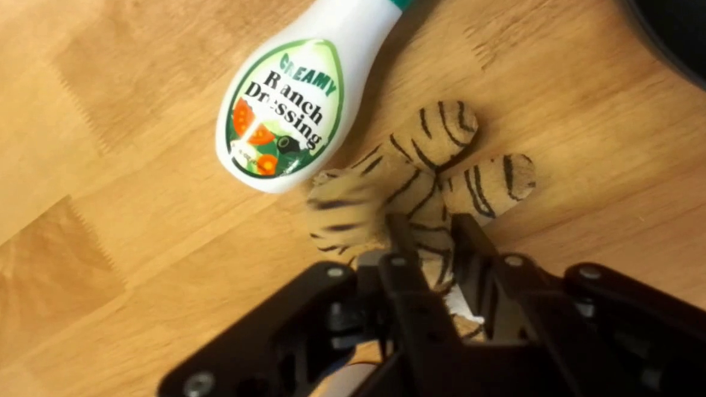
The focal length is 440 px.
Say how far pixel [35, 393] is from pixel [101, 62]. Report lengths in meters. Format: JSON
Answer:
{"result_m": 0.269}
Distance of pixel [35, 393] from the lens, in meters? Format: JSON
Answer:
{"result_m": 0.347}
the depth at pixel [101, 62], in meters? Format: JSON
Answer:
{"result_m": 0.265}
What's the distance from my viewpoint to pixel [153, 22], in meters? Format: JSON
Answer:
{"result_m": 0.252}
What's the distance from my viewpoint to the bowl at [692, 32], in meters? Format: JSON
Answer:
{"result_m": 0.190}
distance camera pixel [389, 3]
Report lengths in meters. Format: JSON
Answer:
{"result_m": 0.192}
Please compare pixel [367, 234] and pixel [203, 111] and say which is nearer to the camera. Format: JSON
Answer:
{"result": "pixel [367, 234]"}
